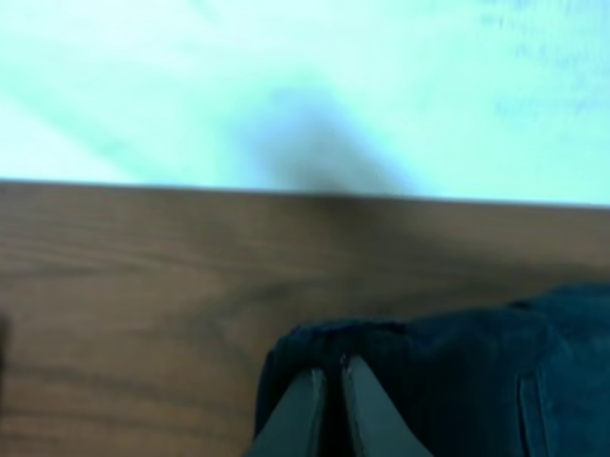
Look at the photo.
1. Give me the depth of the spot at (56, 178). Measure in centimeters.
approximately 30.5 centimeters
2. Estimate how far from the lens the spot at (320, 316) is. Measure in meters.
approximately 0.246 meters
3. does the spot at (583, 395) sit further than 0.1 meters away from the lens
yes
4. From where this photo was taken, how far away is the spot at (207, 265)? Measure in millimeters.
approximately 268 millimeters
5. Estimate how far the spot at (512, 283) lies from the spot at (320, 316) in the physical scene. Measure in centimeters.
approximately 12.4 centimeters
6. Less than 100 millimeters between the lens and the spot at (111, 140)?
no
